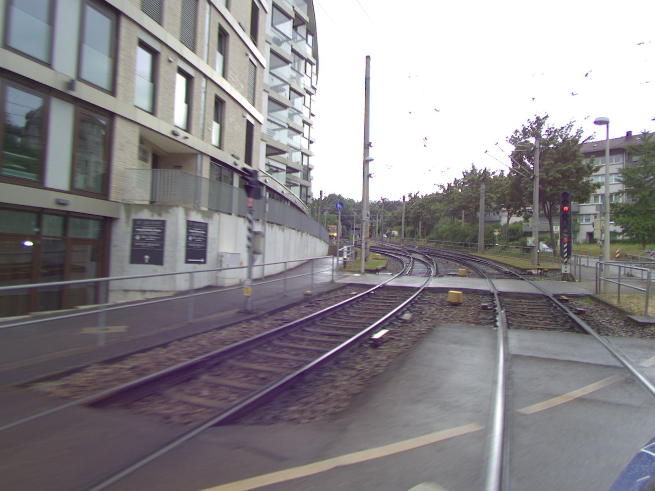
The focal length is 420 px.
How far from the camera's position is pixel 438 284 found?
14350mm

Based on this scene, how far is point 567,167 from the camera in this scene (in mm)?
28260

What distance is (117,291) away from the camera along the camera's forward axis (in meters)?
12.0

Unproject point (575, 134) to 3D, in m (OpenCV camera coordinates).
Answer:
(16.16, -7.00, 28.08)

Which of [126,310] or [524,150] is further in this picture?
[524,150]

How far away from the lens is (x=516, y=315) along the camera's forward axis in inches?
397

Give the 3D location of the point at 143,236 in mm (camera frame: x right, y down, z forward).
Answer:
(-5300, -233, 12017)

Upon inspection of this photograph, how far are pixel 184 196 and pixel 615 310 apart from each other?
11.6m

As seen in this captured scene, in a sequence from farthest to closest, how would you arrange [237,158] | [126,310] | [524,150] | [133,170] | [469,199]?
[469,199], [524,150], [237,158], [133,170], [126,310]

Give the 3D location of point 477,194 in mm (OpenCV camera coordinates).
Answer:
(17696, -5815, 50765)

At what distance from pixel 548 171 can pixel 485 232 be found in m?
18.1

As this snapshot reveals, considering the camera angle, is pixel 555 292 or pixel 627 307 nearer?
pixel 627 307

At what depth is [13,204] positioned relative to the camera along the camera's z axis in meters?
9.56

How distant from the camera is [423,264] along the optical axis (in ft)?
86.5

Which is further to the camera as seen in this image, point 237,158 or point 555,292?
point 237,158

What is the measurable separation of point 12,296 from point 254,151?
471 inches

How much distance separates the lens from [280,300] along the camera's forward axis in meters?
10.5

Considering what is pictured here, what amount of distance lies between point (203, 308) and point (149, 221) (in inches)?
162

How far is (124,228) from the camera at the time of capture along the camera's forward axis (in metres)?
12.1

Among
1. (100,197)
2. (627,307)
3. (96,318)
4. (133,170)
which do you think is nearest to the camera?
(96,318)

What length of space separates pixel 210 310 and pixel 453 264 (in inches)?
802

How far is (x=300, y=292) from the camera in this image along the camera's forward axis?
12.1 m

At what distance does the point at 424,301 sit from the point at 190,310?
20.7ft
